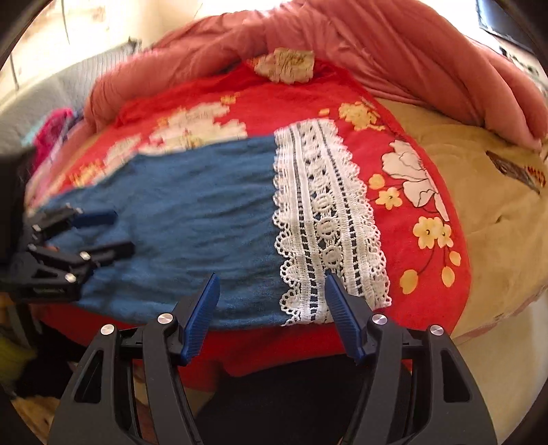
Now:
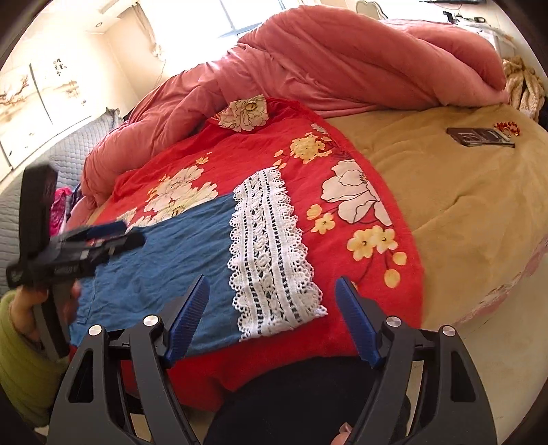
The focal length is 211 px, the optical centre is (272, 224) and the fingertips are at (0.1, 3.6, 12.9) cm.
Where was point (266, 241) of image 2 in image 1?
[333, 203]
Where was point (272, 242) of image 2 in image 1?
[340, 205]
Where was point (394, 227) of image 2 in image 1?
[451, 225]
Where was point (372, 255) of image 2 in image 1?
[433, 248]
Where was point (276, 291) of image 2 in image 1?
[345, 272]
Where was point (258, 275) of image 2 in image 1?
[317, 244]
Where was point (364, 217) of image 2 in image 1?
[427, 205]
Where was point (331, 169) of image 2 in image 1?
[389, 144]
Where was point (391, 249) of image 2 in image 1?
[449, 246]
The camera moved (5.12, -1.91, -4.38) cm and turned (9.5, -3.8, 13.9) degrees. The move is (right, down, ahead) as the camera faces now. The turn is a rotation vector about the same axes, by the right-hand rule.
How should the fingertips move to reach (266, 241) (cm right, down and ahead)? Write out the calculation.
Match in image 1: (333, 203)
Lens distortion: small
With the camera's turn undone = (333, 203) rotated by (-9.5, 3.8, -13.9) degrees = (345, 222)
Shift in x = 345 - 266 = 79 px
Pixels from centre = 345 - 272 = 73 px
Depth = (focal length × move right - pixels from centre × move ahead) / shift = (211 × 5.12 - 73 × (-4.38)) / 79 = (1080.32 - (-319.74)) / 79 = 1400.06 / 79 = 17.7 cm
Right of the camera = (x - centre x) × depth / focal length = (266 - 272) × 17.7 / 211 = -0.5 cm
Down from the camera = (y - centre y) × depth / focal length = (241 - 224) × 17.7 / 211 = 1.4 cm
Offset = (right, down, depth) - fingertips = (-0.5, 1.4, 17.7) - (0.1, 3.6, 12.9) = (-0.6, -2.2, 4.8) cm
Would the fingertips close on that exact spot? no
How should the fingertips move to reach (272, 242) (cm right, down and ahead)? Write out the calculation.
Match in image 1: (340, 205)
Lens distortion: small
With the camera's turn undone = (340, 205) rotated by (-9.5, 3.8, -13.9) degrees = (353, 222)
Shift in x = 353 - 272 = 81 px
Pixels from centre = 353 - 272 = 81 px
Depth = (focal length × move right - pixels from centre × move ahead) / shift = (211 × 5.12 - 81 × (-4.38)) / 81 = (1080.32 - (-354.78)) / 81 = 1435.1 / 81 = 17.7 cm
Right of the camera = (x - centre x) × depth / focal length = (272 - 272) × 17.7 / 211 = 0.0 cm
Down from the camera = (y - centre y) × depth / focal length = (242 - 224) × 17.7 / 211 = 1.5 cm
Offset = (right, down, depth) - fingertips = (0.0, 1.5, 17.7) - (0.1, 3.6, 12.9) = (-0.1, -2.1, 4.8) cm
Would the fingertips close on that exact spot? no
